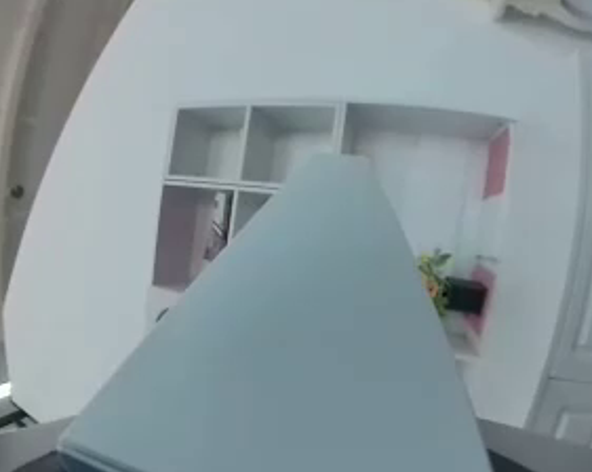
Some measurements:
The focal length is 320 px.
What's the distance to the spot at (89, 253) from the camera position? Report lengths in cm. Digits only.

164.3

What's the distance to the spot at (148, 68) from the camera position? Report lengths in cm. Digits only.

153.2

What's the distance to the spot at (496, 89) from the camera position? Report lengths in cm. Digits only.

106.0

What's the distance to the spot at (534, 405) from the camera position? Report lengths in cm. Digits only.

49.4

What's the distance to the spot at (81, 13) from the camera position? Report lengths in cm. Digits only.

406.5

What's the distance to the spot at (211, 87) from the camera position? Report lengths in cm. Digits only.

140.7

